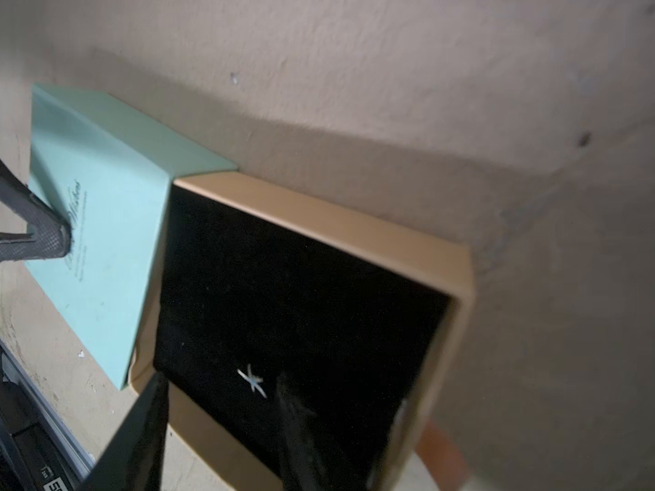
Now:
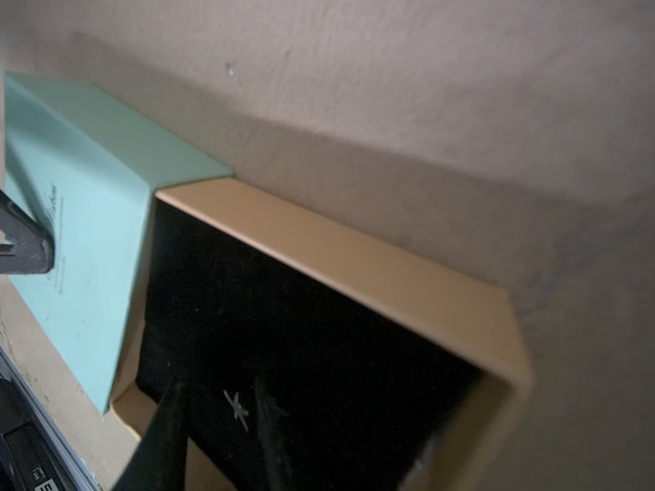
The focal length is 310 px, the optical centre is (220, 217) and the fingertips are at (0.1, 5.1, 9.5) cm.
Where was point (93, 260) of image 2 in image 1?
[113, 246]
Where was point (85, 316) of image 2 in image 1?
[104, 299]
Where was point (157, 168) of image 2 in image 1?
[174, 161]
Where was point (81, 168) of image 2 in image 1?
[107, 161]
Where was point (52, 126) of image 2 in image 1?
[78, 127]
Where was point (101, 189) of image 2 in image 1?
[125, 178]
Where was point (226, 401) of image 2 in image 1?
[238, 372]
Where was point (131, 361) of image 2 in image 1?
[148, 342]
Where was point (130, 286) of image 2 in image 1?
[149, 265]
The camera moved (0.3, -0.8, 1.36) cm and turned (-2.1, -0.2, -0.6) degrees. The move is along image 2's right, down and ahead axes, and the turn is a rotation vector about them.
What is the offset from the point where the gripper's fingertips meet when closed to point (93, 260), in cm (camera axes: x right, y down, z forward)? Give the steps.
In image 1: (113, 246)
Lens distortion: small
Without the rotation = (113, 246) rotated by (2.1, 0.2, 0.6) degrees = (114, 233)
Parallax in y = 233 − 260 = -27 px
Pixels from centre = 233 − 217 = 16 px
Depth = (focal length × move down − pixels from centre × move ahead) / parallax = (310 × (-0.8) − 16 × 1.36) / (-27) = (-248 − 21.76) / (-27) = -269.76 / (-27) = 10.0 cm
Right of the camera = (x − centre x) × depth / focal length = (93 − 220) × 10.0 / 310 = -4.1 cm
Down from the camera = (y − centre y) × depth / focal length = (260 − 217) × 10.0 / 310 = 1.4 cm
Offset = (right, down, depth) − fingertips = (-4.1, 1.4, 10.0) − (0.1, 5.1, 9.5) = (-4.2, -3.7, 0.5) cm
Is that point where the fingertips would close? no
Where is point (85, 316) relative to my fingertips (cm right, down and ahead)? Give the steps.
In image 1: (104, 299)
Lens distortion: small
Without the rotation = (104, 299) rotated by (2.1, 0.2, 0.6) degrees = (105, 286)
Parallax in y = 286 − 316 = -30 px
Pixels from centre = 286 − 217 = 69 px
Depth = (focal length × move down − pixels from centre × move ahead) / parallax = (310 × (-0.8) − 69 × 1.36) / (-30) = (-248 − 93.84) / (-30) = -341.84 / (-30) = 11.4 cm
Right of the camera ≈ -5.0 cm
Down from the camera ≈ 3.4 cm
Offset = (right, down, depth) − fingertips = (-5.0, 3.4, 11.4) − (0.1, 5.1, 9.5) = (-5.1, -1.7, 1.9) cm
Is that point where the fingertips would close? no
